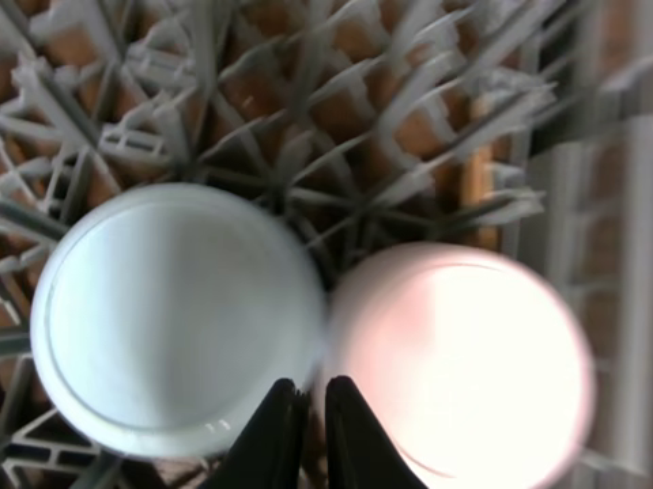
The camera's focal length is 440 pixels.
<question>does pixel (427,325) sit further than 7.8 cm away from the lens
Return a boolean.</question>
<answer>true</answer>
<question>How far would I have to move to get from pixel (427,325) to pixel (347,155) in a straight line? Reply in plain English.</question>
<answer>Pixel (427,325) and pixel (347,155) sit about 13.0 cm from each other.</answer>
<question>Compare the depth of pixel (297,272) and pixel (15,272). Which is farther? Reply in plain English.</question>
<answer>In terms of distance to the camera, between pixel (297,272) and pixel (15,272) the larger belongs to pixel (15,272).</answer>
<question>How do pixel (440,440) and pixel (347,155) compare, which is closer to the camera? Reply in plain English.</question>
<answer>Out of pixel (440,440) and pixel (347,155), closest to the camera is pixel (440,440).</answer>
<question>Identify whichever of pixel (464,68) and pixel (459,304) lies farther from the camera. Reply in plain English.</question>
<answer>Of pixel (464,68) and pixel (459,304), the more remote from the camera is pixel (464,68).</answer>
